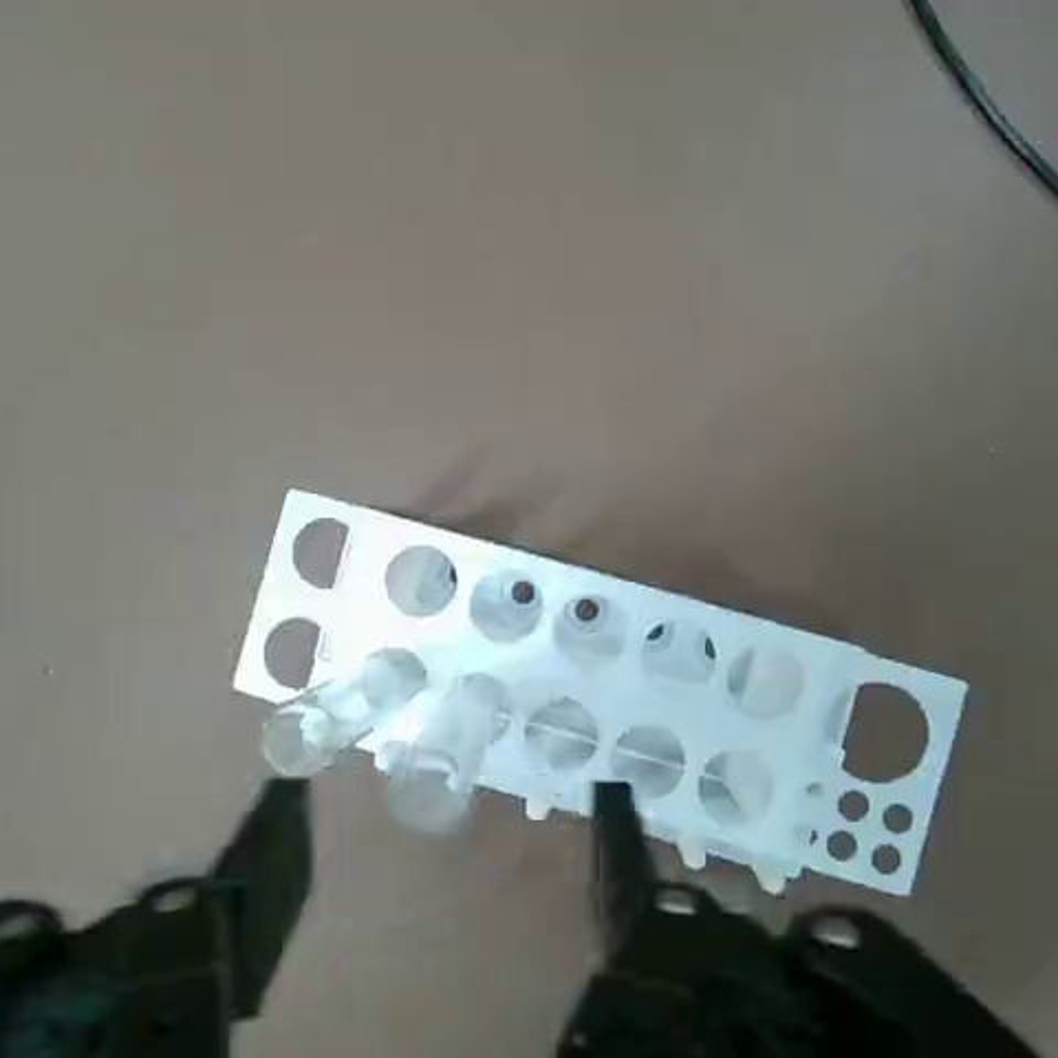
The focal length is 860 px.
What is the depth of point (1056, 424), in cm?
35.0
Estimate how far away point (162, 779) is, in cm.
38.0
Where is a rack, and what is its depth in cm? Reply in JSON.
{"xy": [591, 695], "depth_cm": 26.9}
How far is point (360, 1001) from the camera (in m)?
0.371
